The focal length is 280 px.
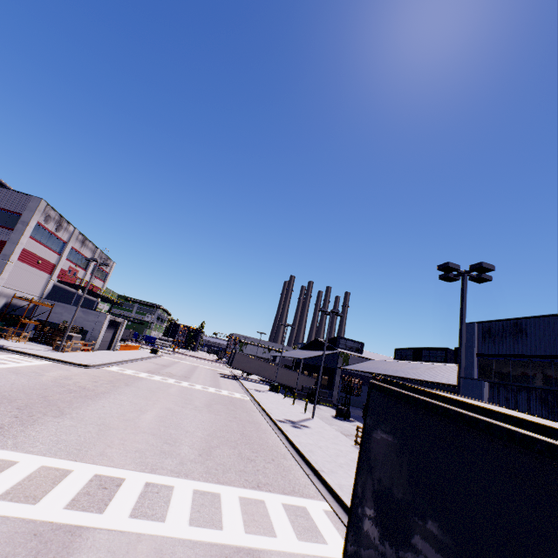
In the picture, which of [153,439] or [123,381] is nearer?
[153,439]

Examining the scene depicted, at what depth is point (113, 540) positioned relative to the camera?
18.6ft

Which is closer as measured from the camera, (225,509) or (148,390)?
(225,509)

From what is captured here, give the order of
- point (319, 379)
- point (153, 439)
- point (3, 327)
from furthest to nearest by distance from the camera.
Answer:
1. point (3, 327)
2. point (319, 379)
3. point (153, 439)

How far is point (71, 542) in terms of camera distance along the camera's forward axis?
17.6 feet

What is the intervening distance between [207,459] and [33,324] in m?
36.4

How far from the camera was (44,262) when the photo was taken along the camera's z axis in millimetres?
34125

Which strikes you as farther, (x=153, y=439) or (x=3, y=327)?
(x=3, y=327)

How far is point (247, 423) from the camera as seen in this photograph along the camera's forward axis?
18.3 meters

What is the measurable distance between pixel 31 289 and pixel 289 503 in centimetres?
3905

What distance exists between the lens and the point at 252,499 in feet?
28.5

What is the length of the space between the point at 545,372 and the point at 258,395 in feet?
81.4

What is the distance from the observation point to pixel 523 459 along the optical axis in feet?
7.25

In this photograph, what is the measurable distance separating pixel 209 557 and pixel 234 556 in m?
0.55

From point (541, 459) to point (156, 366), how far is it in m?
42.1

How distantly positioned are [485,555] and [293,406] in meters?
29.2

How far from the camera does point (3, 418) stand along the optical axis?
10.1 meters

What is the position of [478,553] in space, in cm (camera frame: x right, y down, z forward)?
(167, 229, 233)

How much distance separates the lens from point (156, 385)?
24.0 metres

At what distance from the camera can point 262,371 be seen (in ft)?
160

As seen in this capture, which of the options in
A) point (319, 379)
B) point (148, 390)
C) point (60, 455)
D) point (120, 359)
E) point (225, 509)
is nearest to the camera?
point (225, 509)

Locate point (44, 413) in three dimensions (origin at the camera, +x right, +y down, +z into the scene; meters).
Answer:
(-9.71, 5.59, 11.58)

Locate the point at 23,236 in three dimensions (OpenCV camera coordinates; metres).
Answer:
(-26.99, -4.46, 29.42)
